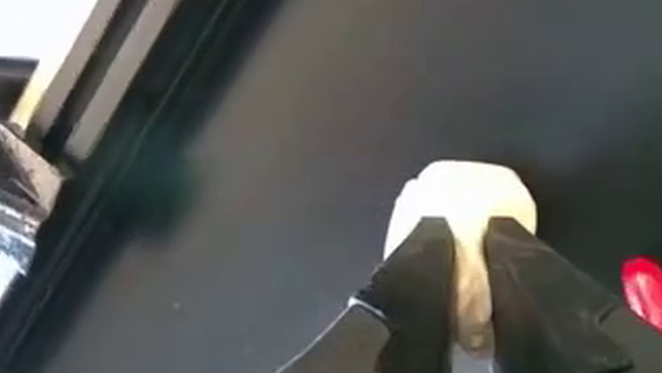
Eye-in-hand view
Distance of the whitish bulb at (465, 208) from the lens? Tell me briefly. Answer: Looks like 0.107 m.
How long would a straight line from the whitish bulb at (465, 208) to the spot at (198, 21) be? Tell me briefly. Answer: About 0.078 m, straight-line.
Depth check: which is nearer the camera, the spot at (341, 218) or the spot at (34, 257)? Answer in a sentence. Answer: It looks like the spot at (341, 218) is nearer.
How far off is the spot at (472, 284) from whoever took this picture? Tell me briefly. Answer: 0.093 m.
Roughly how far is the spot at (34, 257) from the spot at (341, 218) in the actual scene? Tell me briefly. Answer: 0.075 m or so.
Would the spot at (245, 63) be more than 0.23 m from the camera in this shot? Answer: no
I need the actual distance from the spot at (472, 284) to the spot at (100, 125), not the on-screen one. Answer in a sentence. Answer: They're about 0.091 m apart.
What's the as-the-crow-flies distance from the spot at (245, 63) to the spot at (513, 345)? Tell me briefly. Answer: Somewhere around 0.097 m.
